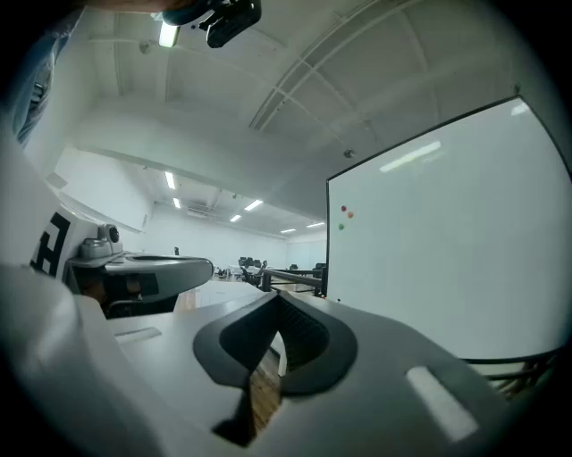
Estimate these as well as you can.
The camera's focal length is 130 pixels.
1. Work out how far the point at x=306, y=185 is from the point at x=243, y=177.
A. 0.79 meters
B. 1.31 meters
B
2. Estimate how far from the lens the point at x=223, y=108 is.
A. 3.55 meters
B. 1.75 meters
B
3. what is distance between the point at x=374, y=138 and the point at x=260, y=168
A. 2.36 meters
B. 0.68 meters
C. 1.03 meters
D. 1.56 meters
A
4. Out of the point at x=306, y=185 and the point at x=214, y=231, which is closer in?
A. the point at x=214, y=231
B. the point at x=306, y=185
B
5. Determine the additional camera distance of the point at x=260, y=168 over the point at x=350, y=178.
A. 0.36 meters
B. 0.17 meters
C. 0.75 meters
D. 1.57 meters
D
6. i need the depth for the point at x=243, y=177
A. 3.81 meters
B. 2.07 meters
B
7. Work out how far the point at x=374, y=138 is from the camera's viewpoint.
A. 0.68 meters
B. 0.38 meters
C. 1.21 meters
D. 2.14 meters
D
